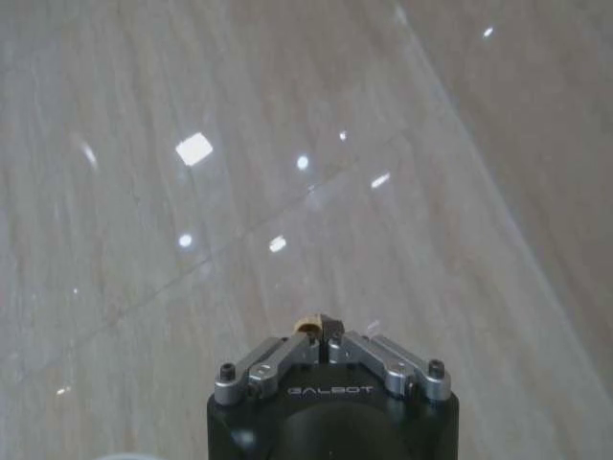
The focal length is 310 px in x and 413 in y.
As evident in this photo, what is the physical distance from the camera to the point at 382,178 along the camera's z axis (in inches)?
16.77

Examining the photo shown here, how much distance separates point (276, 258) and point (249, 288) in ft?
0.159

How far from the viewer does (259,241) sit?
0.434 metres

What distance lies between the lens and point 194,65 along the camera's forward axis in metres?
0.493

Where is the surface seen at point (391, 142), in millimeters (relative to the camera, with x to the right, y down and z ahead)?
(115, -99, 432)

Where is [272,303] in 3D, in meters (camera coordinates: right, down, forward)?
(-0.050, 0.068, 0.419)

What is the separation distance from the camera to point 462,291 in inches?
15.48

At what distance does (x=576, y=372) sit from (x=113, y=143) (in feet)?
2.235

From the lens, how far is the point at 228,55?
0.489 metres

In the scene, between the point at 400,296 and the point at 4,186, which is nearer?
the point at 400,296

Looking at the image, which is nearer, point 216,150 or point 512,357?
point 512,357

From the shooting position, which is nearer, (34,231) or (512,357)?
(512,357)

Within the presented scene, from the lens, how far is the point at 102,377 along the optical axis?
42.8cm

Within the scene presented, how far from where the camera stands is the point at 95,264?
1.495 ft

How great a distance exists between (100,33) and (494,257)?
0.674m

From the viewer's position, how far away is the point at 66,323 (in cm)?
44.7

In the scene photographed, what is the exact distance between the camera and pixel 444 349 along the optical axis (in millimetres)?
389

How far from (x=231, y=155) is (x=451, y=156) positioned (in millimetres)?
313

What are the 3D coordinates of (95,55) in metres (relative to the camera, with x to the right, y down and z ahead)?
(-0.362, -0.231, 0.519)

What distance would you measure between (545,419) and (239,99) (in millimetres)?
514

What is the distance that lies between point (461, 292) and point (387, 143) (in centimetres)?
17.8
